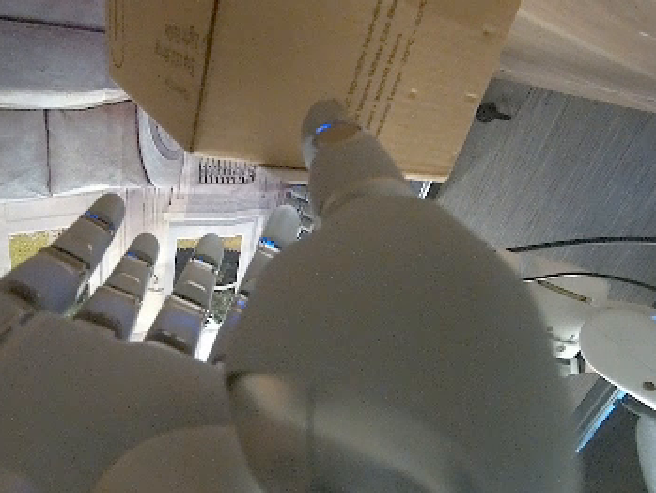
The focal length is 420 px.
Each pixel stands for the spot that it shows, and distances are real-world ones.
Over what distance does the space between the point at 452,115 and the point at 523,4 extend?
0.07 metres

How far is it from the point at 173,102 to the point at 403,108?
103 millimetres

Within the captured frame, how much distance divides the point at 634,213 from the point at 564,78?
159.2cm

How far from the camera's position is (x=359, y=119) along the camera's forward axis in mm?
188

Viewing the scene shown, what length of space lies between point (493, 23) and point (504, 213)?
2137 millimetres

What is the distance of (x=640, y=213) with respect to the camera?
191.1 cm

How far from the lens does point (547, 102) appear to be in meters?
2.11

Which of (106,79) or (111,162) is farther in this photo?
(111,162)

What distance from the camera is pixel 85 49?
61.3cm

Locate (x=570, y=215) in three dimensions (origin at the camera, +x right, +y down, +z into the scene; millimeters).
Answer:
(957, -122, 2052)

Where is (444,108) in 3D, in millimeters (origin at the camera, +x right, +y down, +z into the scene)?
(52, -61, 219)

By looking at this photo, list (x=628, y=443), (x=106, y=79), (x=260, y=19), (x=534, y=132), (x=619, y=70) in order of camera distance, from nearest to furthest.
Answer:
(x=260, y=19)
(x=619, y=70)
(x=106, y=79)
(x=628, y=443)
(x=534, y=132)

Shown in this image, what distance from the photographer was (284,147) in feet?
0.56

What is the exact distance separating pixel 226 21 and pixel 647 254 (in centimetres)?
205.4

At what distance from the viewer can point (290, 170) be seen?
17.6 centimetres

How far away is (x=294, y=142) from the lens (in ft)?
0.56

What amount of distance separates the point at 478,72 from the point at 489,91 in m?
2.23

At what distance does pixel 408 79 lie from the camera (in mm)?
196

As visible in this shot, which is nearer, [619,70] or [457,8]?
[457,8]

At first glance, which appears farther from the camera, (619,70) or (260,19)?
(619,70)

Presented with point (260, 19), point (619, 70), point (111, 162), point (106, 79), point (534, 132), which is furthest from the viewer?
point (534, 132)

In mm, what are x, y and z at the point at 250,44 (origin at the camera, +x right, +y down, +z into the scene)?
(-27, -65, 142)

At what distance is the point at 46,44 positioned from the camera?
570 mm
